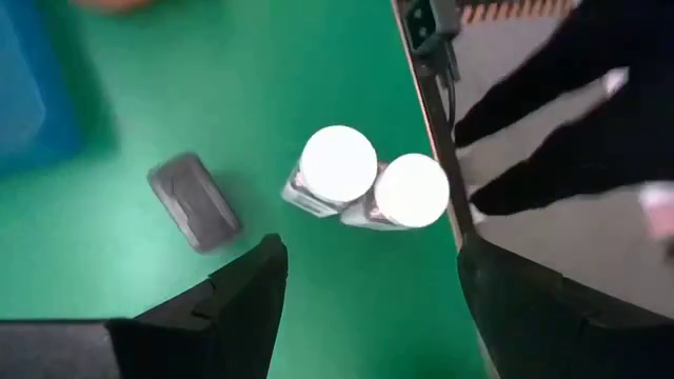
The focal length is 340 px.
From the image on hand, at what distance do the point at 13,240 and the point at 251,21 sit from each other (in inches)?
10.01

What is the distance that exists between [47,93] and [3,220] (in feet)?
0.35

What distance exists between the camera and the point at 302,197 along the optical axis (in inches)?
9.48

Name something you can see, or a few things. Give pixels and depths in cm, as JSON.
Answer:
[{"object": "dark box", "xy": [195, 200], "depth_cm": 19.8}]

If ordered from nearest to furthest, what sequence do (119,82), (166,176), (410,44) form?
(166,176), (119,82), (410,44)

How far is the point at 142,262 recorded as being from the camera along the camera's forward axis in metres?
0.26

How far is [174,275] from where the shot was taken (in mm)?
267

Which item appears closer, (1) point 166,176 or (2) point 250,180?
(1) point 166,176

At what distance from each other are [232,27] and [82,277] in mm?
237

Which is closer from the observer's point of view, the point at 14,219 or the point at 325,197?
the point at 325,197

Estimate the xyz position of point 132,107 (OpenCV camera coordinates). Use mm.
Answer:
(-169, -69, 274)

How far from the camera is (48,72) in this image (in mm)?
234

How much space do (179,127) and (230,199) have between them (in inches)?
2.86

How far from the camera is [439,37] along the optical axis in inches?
12.22

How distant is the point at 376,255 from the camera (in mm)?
311

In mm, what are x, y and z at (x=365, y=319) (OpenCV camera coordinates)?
(23, 112, 301)

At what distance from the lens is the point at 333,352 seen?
291mm

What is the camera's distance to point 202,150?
0.932 feet
